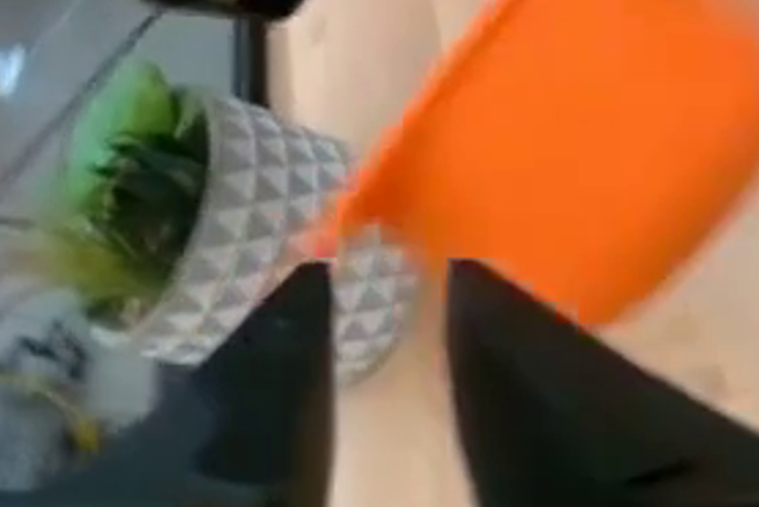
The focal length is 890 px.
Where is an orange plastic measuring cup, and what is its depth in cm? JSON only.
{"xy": [563, 168], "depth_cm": 15.0}
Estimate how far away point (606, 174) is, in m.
0.150
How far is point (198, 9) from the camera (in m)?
0.224
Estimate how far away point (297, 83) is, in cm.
60.4
